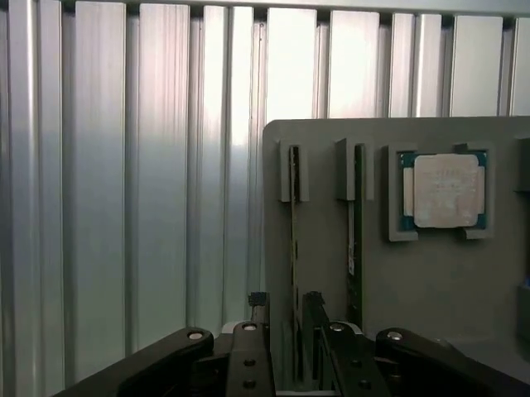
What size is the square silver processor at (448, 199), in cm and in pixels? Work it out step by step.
Actual span: about 4.3 cm
Edges: (448, 154), (448, 227)
Span in pixels = 227 - 154 = 73 px
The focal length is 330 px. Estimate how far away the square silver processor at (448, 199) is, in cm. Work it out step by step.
Distance = focal length * actual span / span in pixels = 330 * 4.3 / 73 = 19.4 cm
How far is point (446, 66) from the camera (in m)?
0.206
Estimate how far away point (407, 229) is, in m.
0.191
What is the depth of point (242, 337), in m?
0.102
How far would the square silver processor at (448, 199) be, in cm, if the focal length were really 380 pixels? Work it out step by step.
Distance = focal length * actual span / span in pixels = 380 * 4.3 / 73 = 22.4 cm
